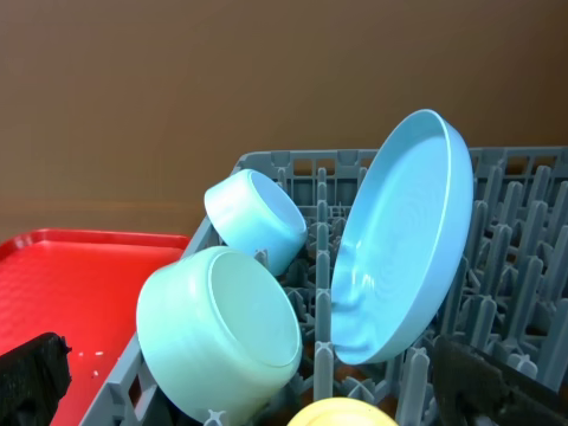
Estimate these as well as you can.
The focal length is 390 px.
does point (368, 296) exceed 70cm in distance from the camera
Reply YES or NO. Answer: NO
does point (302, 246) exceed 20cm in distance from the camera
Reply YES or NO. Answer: YES
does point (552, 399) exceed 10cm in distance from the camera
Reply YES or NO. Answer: NO
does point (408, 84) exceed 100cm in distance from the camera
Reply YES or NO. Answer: NO
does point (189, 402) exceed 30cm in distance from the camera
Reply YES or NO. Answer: NO
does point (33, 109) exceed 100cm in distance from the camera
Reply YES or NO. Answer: NO
